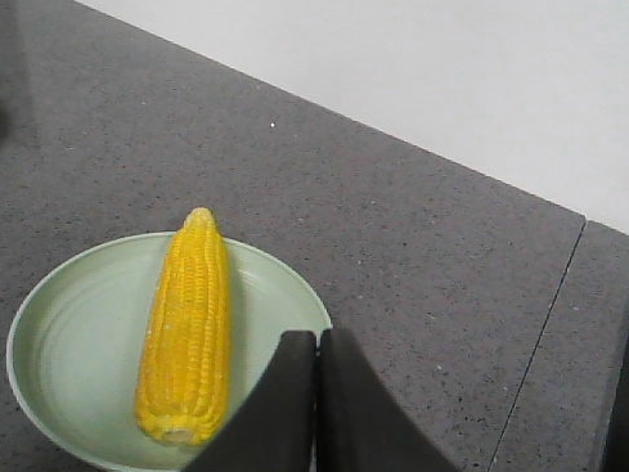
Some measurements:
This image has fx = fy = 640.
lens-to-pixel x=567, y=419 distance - 0.438 m.
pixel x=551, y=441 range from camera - 0.420 m.
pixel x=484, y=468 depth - 0.395 m.
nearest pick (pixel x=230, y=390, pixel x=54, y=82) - Pixel x=230, y=390.
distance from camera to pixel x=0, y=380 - 0.383 m.
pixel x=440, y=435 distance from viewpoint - 0.409 m.
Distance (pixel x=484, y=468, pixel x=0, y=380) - 0.294 m.
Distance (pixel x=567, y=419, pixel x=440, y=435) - 0.096 m.
